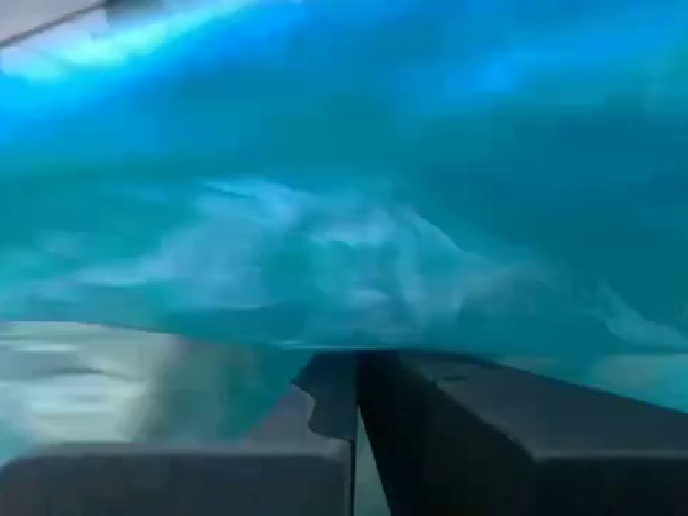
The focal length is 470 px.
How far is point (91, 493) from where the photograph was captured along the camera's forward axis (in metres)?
0.04

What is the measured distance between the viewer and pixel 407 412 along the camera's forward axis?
6.6 cm

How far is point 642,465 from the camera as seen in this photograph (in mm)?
36

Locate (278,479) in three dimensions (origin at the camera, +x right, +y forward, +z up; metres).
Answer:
(-0.005, 0.035, -0.017)

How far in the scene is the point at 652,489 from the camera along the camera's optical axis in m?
0.04

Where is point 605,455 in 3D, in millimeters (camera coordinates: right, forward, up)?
(20, 37, -15)

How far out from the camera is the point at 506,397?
0.06m

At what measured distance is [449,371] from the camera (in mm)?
69

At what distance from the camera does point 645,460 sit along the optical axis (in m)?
0.04

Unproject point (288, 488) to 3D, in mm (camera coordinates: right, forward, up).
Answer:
(-4, 36, -18)

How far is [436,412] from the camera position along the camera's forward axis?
0.205 ft

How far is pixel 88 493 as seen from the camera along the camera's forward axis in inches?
1.39
